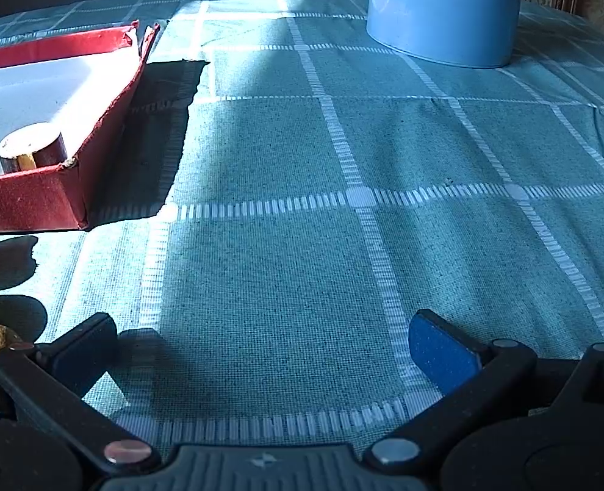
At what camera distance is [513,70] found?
367 millimetres

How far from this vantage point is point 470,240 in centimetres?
19.6

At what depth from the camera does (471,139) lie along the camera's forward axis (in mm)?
260

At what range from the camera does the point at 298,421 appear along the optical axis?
13.4 cm

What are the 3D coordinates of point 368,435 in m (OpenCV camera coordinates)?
(0.021, 0.058, 0.130)

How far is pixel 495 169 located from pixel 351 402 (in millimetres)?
165

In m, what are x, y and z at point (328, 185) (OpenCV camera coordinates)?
(0.013, -0.029, 0.221)

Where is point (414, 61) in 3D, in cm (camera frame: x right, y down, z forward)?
(10.0, -15.7, 36.4)

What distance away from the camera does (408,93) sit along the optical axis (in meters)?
0.31

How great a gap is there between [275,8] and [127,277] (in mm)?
404

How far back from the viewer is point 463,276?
0.18 metres

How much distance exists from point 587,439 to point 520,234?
0.16 meters

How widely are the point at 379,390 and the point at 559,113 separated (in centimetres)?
27.5

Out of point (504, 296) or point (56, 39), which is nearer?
point (504, 296)

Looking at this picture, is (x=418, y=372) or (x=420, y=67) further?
(x=420, y=67)

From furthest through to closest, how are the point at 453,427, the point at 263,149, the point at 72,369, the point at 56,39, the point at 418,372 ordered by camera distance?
the point at 56,39
the point at 263,149
the point at 418,372
the point at 72,369
the point at 453,427

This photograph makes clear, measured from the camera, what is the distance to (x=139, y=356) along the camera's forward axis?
147 millimetres

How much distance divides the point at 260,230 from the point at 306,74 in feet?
0.57

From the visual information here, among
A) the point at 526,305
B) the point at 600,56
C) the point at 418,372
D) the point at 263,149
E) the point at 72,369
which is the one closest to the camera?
the point at 72,369

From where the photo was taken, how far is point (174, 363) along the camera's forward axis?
0.15 metres

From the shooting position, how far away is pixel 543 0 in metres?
0.80

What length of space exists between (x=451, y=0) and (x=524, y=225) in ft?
0.76

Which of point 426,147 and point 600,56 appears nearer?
point 426,147
